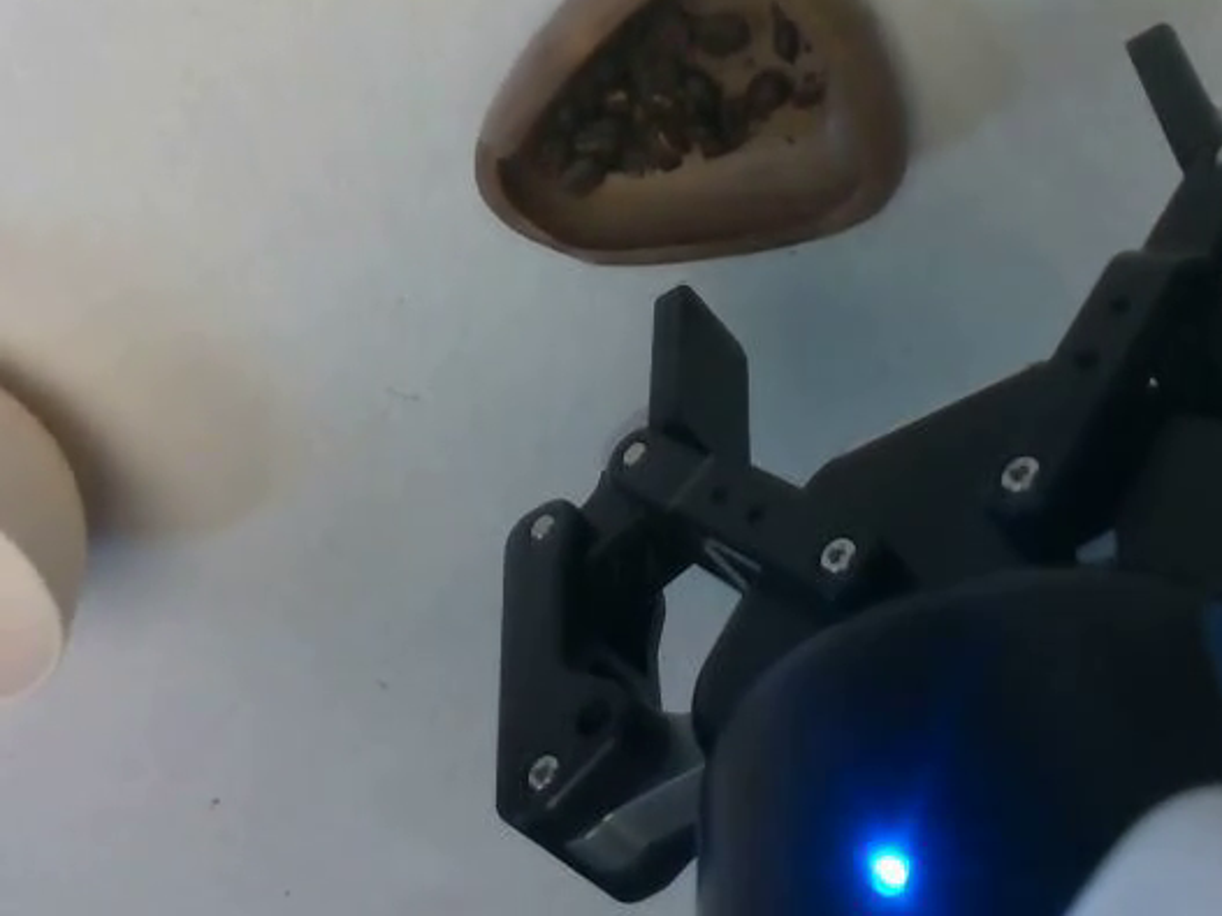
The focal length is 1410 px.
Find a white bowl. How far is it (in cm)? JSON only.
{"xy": [26, 541], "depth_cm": 36.2}
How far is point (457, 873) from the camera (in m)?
0.56
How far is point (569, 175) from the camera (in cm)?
32.1
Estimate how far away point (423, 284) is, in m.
0.36
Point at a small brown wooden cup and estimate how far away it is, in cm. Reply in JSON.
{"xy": [687, 89], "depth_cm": 30.7}
